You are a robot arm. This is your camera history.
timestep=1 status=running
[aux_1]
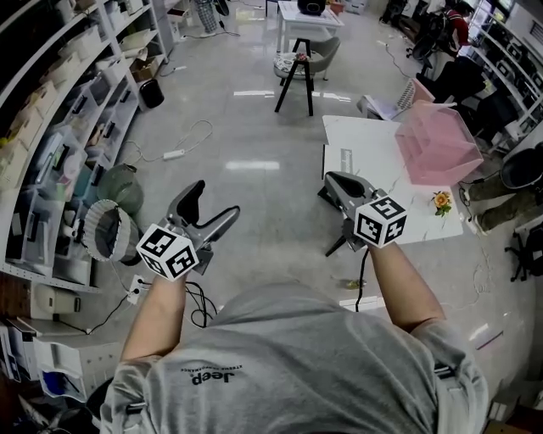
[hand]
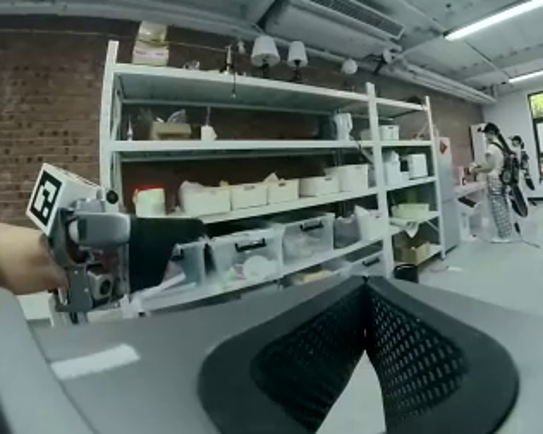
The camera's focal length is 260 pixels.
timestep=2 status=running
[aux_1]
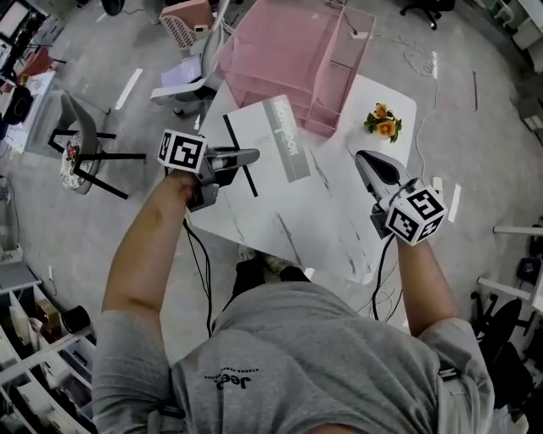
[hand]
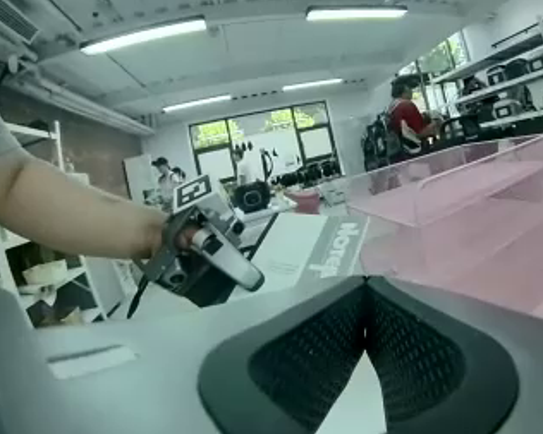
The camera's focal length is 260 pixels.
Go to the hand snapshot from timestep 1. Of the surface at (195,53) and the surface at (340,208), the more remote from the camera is the surface at (340,208).
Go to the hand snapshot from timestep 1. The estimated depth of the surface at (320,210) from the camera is 8.6 feet.
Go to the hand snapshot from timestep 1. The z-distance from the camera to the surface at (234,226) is 6.7 feet.
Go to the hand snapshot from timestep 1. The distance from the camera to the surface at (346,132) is 6.9 feet.
